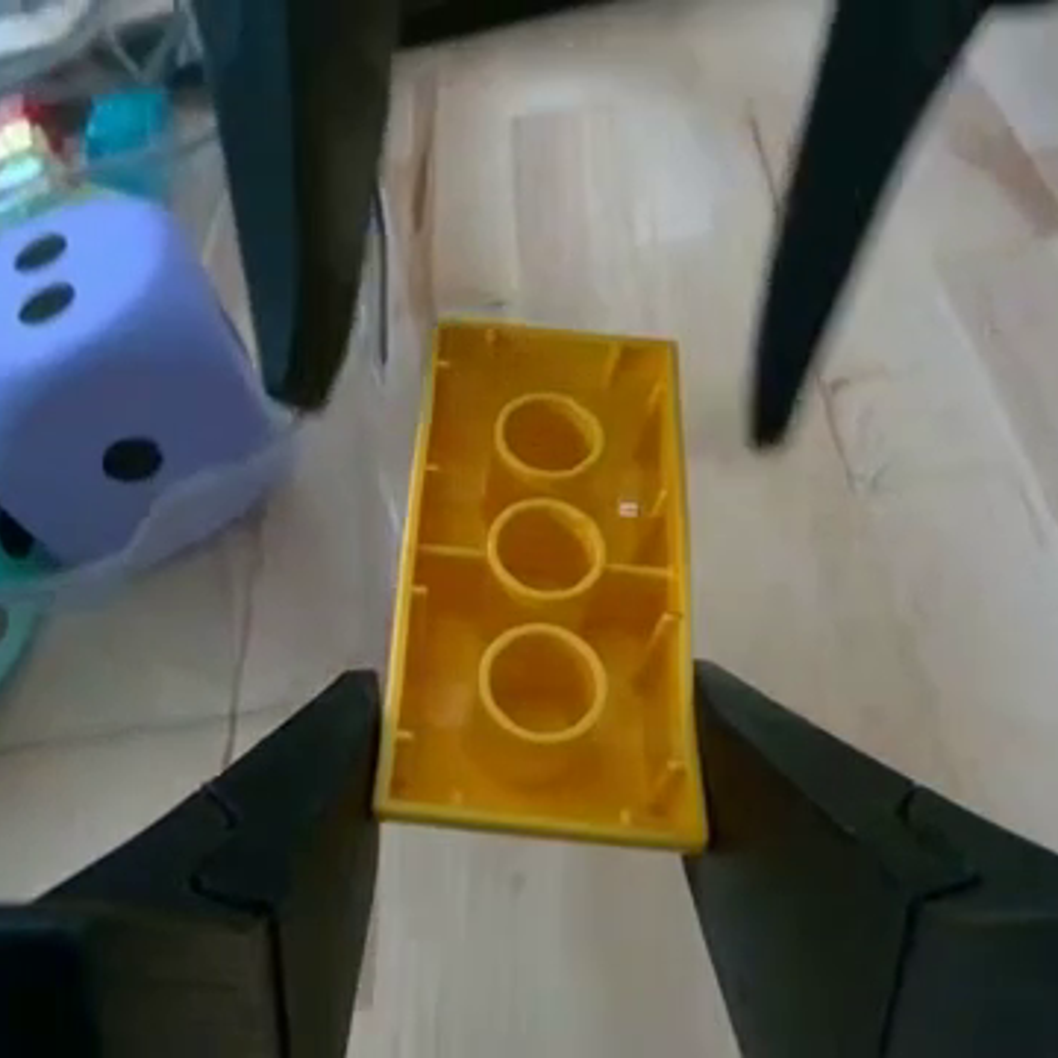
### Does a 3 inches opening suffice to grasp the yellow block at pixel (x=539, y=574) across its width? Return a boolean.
True

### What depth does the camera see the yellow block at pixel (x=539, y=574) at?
0.111 meters

